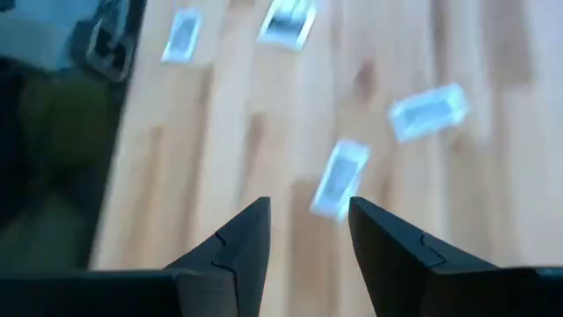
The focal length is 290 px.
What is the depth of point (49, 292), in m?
0.035
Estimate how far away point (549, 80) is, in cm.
25.3
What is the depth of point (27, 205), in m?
0.439
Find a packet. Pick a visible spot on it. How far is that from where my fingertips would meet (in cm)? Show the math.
Where the fingertips would meet: pixel (315, 207), depth ≈ 10.9 cm
Packet: pixel (339, 179), depth ≈ 25.2 cm
Ahead = object depth − fingertip depth = 25.2 − 10.9 = 14.3 cm
Right of the fingertips ≈ 3.5 cm
Down from the fingertips ≈ -0.1 cm
Total distance = √(ahead² + right² + down²) = √(14.3² + 3.5² + (-0.1)²) = 14.7 cm
